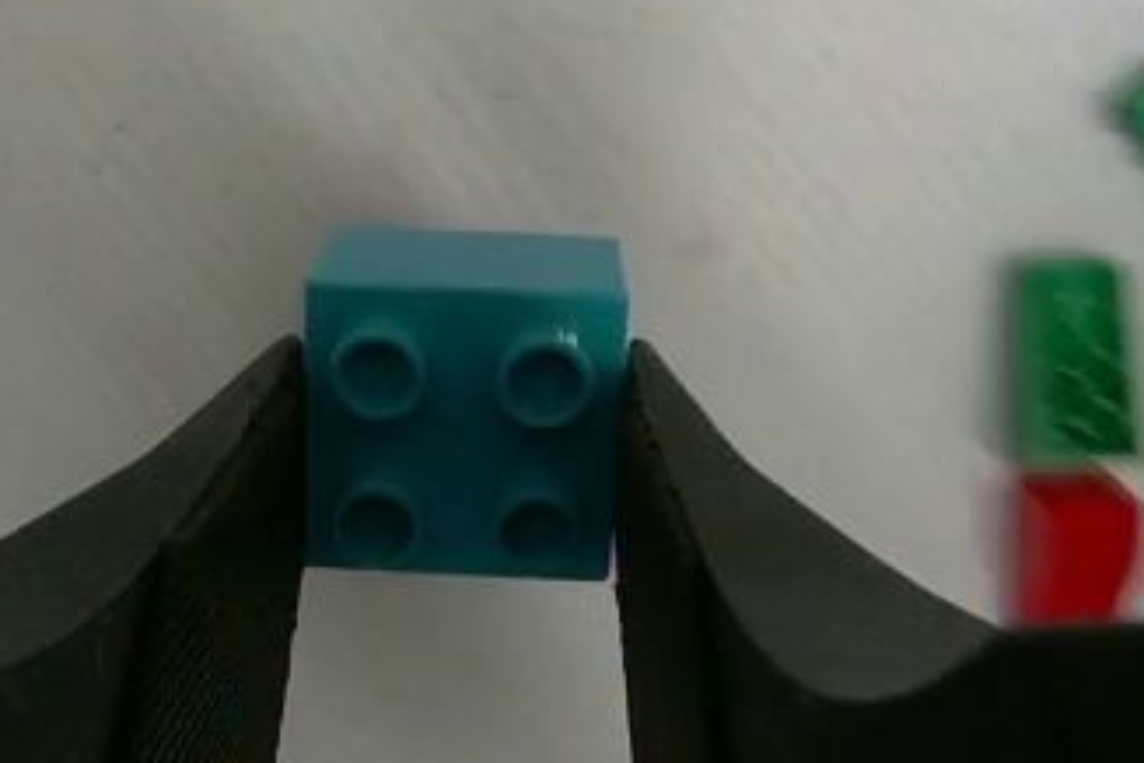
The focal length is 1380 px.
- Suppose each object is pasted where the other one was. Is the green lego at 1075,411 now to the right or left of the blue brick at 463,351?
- left
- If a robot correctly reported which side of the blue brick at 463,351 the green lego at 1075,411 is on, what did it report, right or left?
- right
